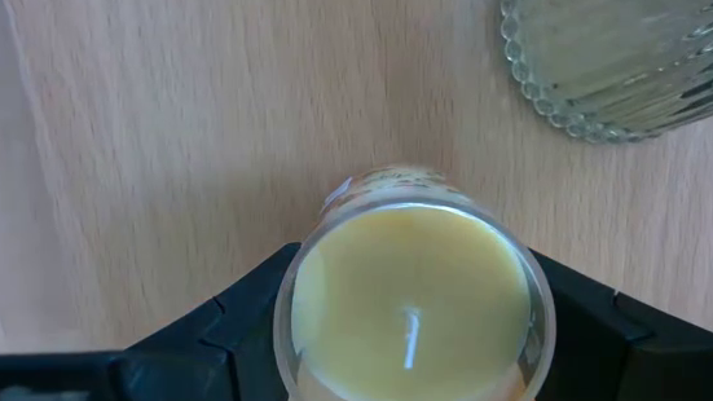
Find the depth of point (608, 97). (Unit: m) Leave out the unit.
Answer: 0.097
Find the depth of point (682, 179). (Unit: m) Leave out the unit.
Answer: 0.120
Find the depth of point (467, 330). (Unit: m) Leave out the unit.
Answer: 0.080
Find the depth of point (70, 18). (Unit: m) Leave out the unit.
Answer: 0.105
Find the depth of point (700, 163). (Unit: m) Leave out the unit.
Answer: 0.119
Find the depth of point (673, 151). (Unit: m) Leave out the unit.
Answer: 0.118
